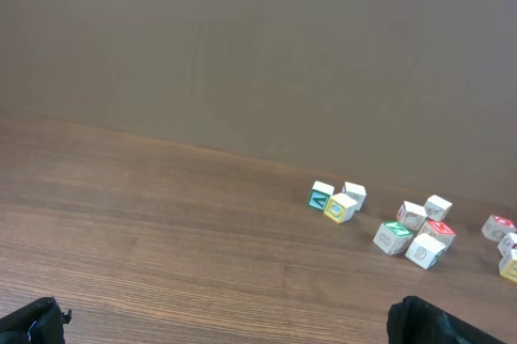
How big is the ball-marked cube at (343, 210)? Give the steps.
Real size ≈ 4.1 cm
Edge pixels: (328, 200), (352, 216)
Size in pixels = √((352 - 328)² + (216 - 200)²) = 29 px
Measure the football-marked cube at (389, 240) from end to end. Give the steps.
Real size ≈ 4.2 cm
Edge pixels: (383, 251), (401, 224)
Size in pixels = √((401 - 383)² + (251 - 224)²) = 32 px
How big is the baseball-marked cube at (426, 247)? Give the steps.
Real size ≈ 3.9 cm
Edge pixels: (416, 264), (433, 238)
Size in pixels = √((433 - 416)² + (264 - 238)²) = 31 px
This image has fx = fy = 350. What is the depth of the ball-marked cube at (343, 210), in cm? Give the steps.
Distance = focal length · real size / size in pixels = 350 · 4.1 / 29 = 49.5 cm
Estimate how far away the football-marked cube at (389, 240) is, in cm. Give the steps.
Distance = focal length · real size / size in pixels = 350 · 4.2 / 32 = 45.9 cm
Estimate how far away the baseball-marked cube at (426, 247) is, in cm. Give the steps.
Distance = focal length · real size / size in pixels = 350 · 3.9 / 31 = 44.0 cm
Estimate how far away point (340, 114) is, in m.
0.591
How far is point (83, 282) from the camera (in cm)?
31.3
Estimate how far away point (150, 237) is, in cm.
38.6
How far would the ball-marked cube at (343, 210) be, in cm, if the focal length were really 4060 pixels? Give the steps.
Distance = focal length · real size / size in pixels = 4060 · 4.1 / 29 = 574.0 cm
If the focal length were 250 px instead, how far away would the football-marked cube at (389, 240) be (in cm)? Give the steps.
Distance = focal length · real size / size in pixels = 250 · 4.2 / 32 = 32.8 cm
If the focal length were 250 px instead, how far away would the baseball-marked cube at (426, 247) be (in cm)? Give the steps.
Distance = focal length · real size / size in pixels = 250 · 3.9 / 31 = 31.5 cm
